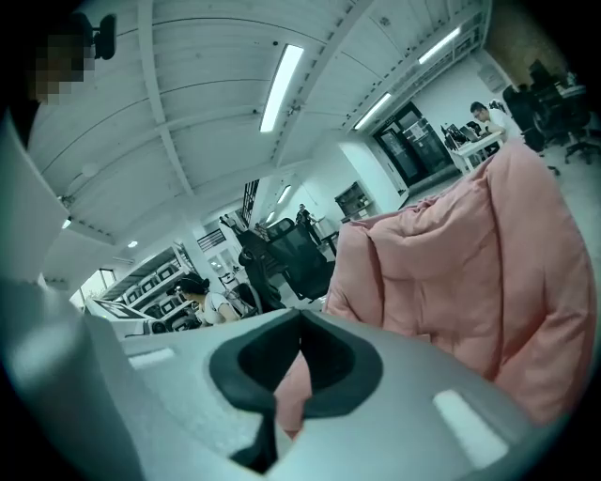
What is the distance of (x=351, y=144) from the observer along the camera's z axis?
331.6cm

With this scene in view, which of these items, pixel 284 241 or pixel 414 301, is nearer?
pixel 414 301

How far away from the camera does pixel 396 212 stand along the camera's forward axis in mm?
406

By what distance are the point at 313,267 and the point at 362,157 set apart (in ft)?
11.50

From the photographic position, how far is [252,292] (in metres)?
1.34

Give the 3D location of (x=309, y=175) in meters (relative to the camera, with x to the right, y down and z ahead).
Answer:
(0.291, -2.081, 4.084)

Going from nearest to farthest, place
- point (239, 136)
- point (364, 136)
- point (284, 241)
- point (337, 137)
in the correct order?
point (284, 241), point (239, 136), point (337, 137), point (364, 136)

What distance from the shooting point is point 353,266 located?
0.47 meters

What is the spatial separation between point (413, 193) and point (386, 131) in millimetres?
2299

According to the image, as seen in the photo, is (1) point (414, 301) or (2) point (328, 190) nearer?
(1) point (414, 301)

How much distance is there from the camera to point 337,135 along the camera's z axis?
316.9cm

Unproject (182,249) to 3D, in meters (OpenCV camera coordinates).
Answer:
(-2.130, 0.119, 2.133)

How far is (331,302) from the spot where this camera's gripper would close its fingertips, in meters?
0.41

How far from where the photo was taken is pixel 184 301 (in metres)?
1.72

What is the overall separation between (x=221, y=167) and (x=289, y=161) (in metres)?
1.83

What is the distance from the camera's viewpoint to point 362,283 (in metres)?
0.44

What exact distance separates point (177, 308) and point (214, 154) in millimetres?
2558

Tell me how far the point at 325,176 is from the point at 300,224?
2.71 meters

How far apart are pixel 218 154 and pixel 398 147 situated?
5.21 m

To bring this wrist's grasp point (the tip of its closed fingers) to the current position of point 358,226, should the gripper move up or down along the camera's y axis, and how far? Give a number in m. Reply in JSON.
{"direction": "up", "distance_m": 0.115}

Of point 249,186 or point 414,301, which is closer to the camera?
point 414,301

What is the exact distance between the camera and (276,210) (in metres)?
4.59

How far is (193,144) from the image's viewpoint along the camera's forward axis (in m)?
1.56

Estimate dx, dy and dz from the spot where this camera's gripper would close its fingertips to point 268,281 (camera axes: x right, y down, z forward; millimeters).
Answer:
(-318, 340, 1288)

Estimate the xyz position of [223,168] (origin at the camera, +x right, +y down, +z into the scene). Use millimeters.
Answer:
(-1555, -1522, 2494)

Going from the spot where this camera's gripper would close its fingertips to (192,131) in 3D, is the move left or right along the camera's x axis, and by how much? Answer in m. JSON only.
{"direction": "left", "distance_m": 1.481}

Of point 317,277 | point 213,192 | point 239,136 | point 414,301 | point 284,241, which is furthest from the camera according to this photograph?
point 213,192
